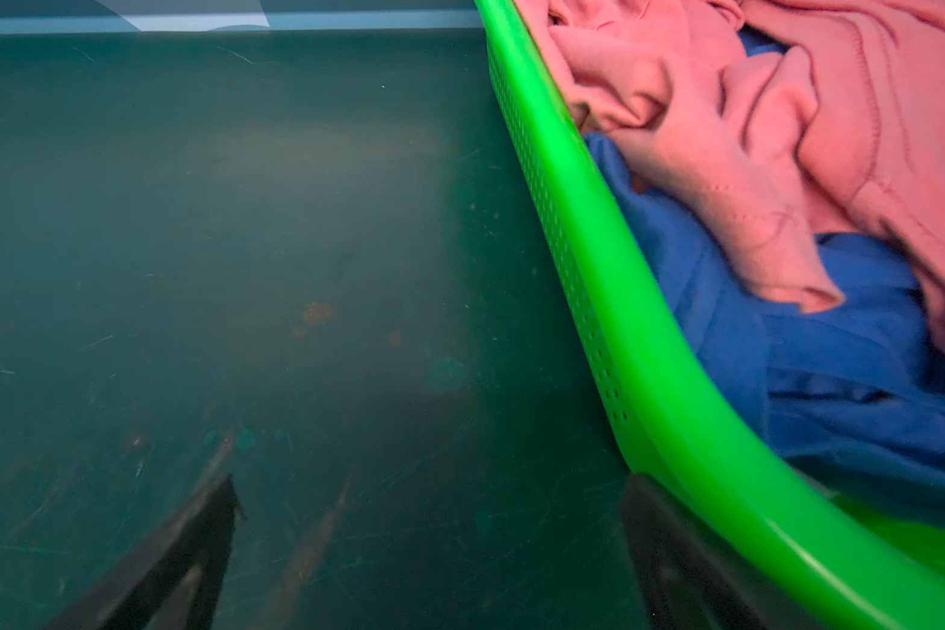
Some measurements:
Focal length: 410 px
> How much should the claw move across and up or down to aim at the cloth located at (838,135)? (in centimeters)
14.7cm right and 6.4cm up
> Would you need to slide right to line up with the basket located at (898,584)?
yes
> How far does the TCP still need to travel forward to reach the level of the cloth located at (838,135)? (in centimeters)
8.2cm
